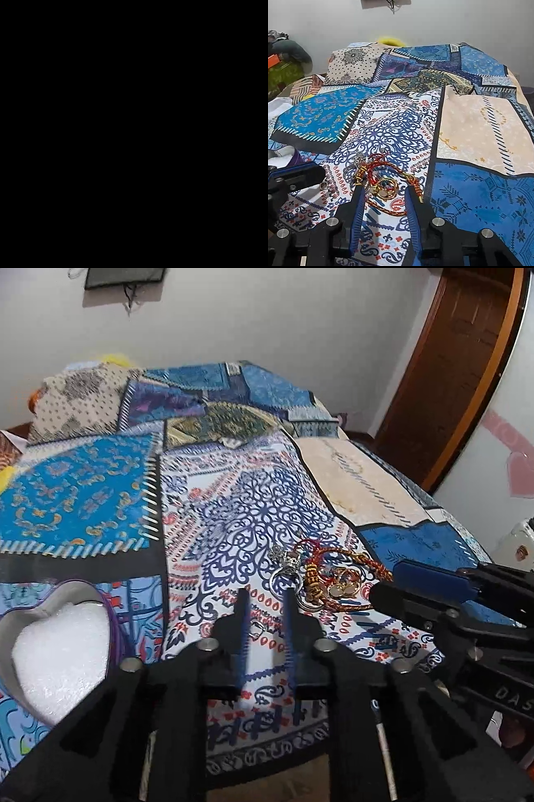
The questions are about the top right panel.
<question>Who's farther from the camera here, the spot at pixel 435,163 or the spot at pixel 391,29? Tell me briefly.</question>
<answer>The spot at pixel 391,29 is the more distant one.</answer>
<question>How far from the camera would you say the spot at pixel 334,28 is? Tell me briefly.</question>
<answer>It's about 1.260 meters away.</answer>
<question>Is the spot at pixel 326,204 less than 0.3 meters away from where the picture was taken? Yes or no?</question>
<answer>Yes.</answer>
